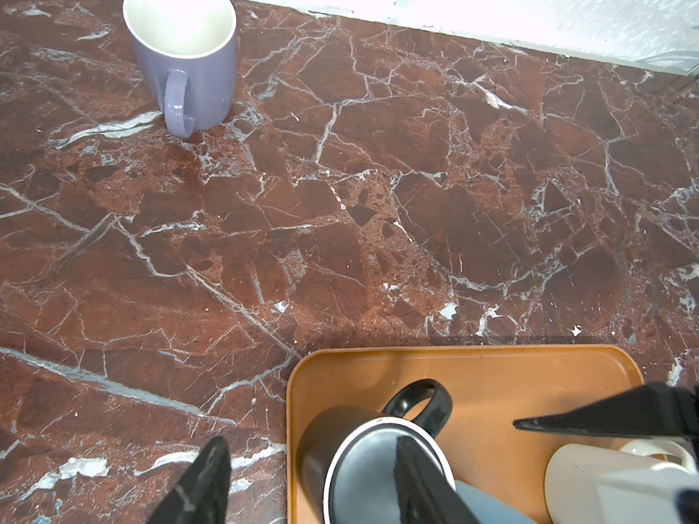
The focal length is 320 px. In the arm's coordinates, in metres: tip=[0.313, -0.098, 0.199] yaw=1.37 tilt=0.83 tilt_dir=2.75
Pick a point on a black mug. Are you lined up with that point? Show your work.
Black mug: pixel (348, 445)
Going straight down, the gripper lands at: (261, 417)
Offset right in the image ~ 0.042 m
Offset up in the image ~ -0.009 m
Image right, in the arm's axes = (cos(yaw), sin(yaw)) = (cos(1.37), sin(1.37)) = (0.199, 0.980)
Image up, in the arm's axes = (-sin(yaw), cos(yaw)) = (-0.980, 0.199)
Move = offset right * image right + offset up * image up = 0.042 * (0.199, 0.980) + (-0.009) * (-0.980, 0.199) = (0.017, 0.039) m
Target = tip + move = (0.313, -0.098) + (0.017, 0.039) = (0.330, -0.059) m
Length of the move = sqrt(0.017**2 + 0.039**2) = 0.043 m
Lined up (within 0.02 m)? 0.043 >= 0.02, so no
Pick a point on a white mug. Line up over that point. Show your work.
White mug: pixel (578, 463)
Going straight down, the gripper lands at: (261, 417)
Offset right in the image ~ 0.277 m
Offset up in the image ~ -0.037 m
Image right, in the arm's axes = (cos(yaw), sin(yaw)) = (cos(1.37), sin(1.37)) = (0.199, 0.980)
Image up, in the arm's axes = (-sin(yaw), cos(yaw)) = (-0.980, 0.199)
Move = offset right * image right + offset up * image up = 0.277 * (0.199, 0.980) + (-0.037) * (-0.980, 0.199) = (0.091, 0.264) m
Target = tip + move = (0.313, -0.098) + (0.091, 0.264) = (0.404, 0.166) m
Length of the move = sqrt(0.091**2 + 0.264**2) = 0.279 m
Lined up already (within 0.02 m)? 0.279 >= 0.02, so no
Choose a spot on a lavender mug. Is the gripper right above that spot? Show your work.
Lavender mug: pixel (181, 18)
Going straight down, the gripper lands at: (261, 417)
Offset right in the image ~ -0.095 m
Offset up in the image ~ 0.321 m
Image right, in the arm's axes = (cos(yaw), sin(yaw)) = (cos(1.37), sin(1.37)) = (0.199, 0.980)
Image up, in the arm's axes = (-sin(yaw), cos(yaw)) = (-0.980, 0.199)
Move = offset right * image right + offset up * image up = -0.095 * (0.199, 0.980) + 0.321 * (-0.980, 0.199) = (-0.333, -0.029) m
Target = tip + move = (0.313, -0.098) + (-0.333, -0.029) = (-0.020, -0.127) m
Length of the move = sqrt((-0.333)**2 + (-0.029)**2) = 0.334 m
Lined up (within 0.02 m)? 0.334 >= 0.02, so no
